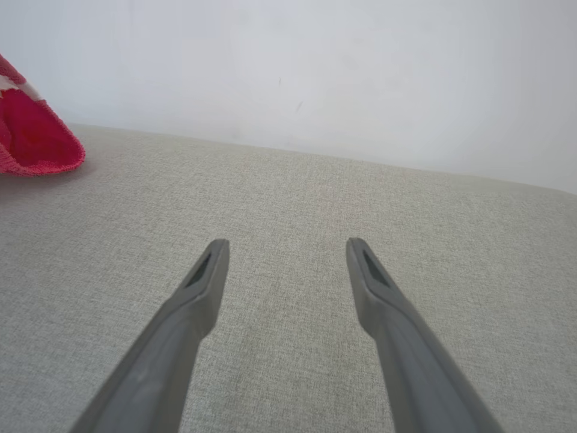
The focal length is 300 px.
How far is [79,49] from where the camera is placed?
48.9 cm

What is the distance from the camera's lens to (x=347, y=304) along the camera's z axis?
19.7 cm

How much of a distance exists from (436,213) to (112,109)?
1.904 feet

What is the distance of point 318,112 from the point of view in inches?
18.47

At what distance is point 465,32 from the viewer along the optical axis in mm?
356

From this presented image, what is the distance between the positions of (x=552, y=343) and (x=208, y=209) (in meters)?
0.270

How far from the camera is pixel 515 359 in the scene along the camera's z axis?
0.174m

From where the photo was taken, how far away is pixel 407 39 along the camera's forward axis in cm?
37.7

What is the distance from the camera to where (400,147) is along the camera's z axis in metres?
0.475

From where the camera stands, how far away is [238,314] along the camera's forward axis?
189 millimetres

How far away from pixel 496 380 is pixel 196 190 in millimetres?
267

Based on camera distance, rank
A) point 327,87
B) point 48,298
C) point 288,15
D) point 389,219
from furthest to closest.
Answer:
point 327,87
point 288,15
point 389,219
point 48,298

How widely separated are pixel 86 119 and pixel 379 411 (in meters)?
0.684

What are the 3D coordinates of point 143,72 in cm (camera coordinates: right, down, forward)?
(-24.3, -24.1, 49.1)

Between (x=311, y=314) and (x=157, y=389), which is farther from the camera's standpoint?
(x=311, y=314)

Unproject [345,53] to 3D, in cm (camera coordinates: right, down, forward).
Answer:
(8.0, -22.7, 40.6)

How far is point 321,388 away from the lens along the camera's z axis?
0.160 m

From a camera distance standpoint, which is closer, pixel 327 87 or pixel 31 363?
pixel 31 363

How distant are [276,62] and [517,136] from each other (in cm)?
37.4

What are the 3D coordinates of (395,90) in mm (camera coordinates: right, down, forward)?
(155, -183, 421)

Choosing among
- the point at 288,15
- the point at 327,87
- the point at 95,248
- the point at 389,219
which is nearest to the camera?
the point at 95,248

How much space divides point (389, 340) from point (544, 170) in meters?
0.538

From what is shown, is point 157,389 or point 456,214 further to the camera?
point 456,214
